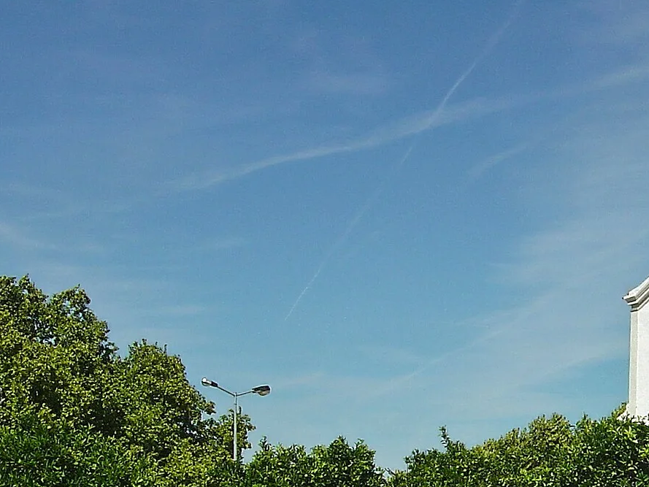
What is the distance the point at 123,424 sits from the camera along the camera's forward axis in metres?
51.9

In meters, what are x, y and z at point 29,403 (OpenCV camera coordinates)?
(-9.85, 5.41, 48.88)

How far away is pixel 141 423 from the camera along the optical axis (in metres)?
52.9

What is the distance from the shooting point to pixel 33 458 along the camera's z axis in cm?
1674

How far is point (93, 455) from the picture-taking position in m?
17.2

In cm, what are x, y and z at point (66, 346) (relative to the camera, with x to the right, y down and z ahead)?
(-1010, 411, 5740)

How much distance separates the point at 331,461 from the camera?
21.6 metres

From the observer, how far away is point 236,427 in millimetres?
53458

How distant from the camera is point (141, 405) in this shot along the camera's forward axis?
178ft

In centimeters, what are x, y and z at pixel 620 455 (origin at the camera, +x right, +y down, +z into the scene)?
(458, 328, 2149)

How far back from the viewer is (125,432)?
2047 inches

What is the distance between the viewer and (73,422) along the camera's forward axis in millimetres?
47997
